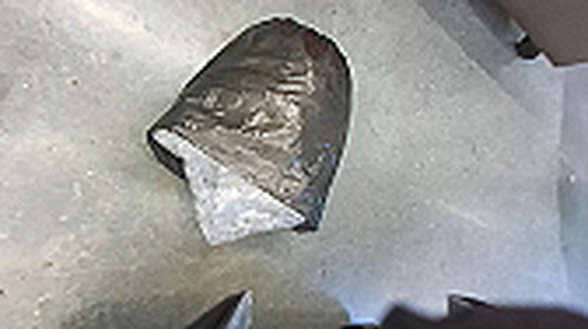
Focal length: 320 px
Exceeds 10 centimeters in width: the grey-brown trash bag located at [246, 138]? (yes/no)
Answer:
Yes.
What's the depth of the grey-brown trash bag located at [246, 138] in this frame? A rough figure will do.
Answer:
47 centimeters.
